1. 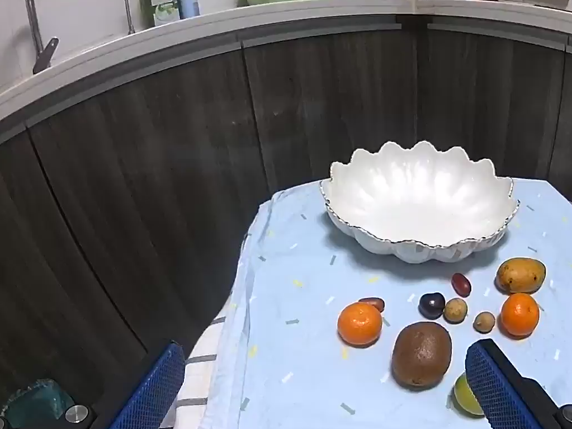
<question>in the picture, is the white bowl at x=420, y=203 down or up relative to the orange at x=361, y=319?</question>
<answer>up</answer>
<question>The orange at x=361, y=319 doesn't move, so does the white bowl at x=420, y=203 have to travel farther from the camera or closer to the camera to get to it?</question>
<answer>closer</answer>
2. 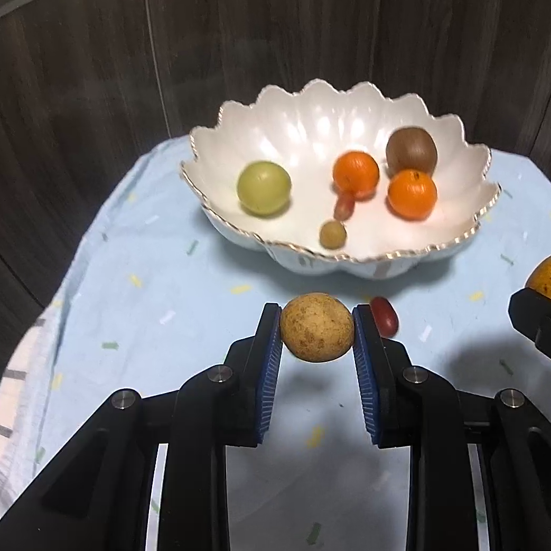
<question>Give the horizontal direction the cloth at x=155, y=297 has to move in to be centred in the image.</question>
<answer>right</answer>
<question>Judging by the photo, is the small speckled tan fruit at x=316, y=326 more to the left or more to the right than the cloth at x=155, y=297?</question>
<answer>right</answer>
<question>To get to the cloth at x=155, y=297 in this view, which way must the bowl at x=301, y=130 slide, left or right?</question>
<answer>left</answer>
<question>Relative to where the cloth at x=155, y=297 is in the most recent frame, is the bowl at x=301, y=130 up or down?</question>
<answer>up</answer>
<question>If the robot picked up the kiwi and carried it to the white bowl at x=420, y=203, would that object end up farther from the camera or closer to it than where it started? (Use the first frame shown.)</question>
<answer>farther</answer>
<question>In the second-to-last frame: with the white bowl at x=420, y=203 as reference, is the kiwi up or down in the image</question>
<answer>down</answer>
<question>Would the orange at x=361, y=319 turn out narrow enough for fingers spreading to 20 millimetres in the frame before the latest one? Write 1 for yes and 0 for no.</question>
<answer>0</answer>
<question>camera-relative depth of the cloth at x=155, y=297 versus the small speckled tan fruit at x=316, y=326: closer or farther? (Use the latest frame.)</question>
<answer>farther</answer>
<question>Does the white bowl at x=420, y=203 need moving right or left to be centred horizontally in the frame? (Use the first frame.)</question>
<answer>left</answer>
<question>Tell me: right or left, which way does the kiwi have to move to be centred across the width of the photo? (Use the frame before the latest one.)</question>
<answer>left</answer>
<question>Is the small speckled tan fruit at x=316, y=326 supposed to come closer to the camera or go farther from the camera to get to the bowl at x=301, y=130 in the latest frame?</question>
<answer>farther</answer>
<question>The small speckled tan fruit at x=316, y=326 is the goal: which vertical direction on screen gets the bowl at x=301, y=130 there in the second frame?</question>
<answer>down</answer>
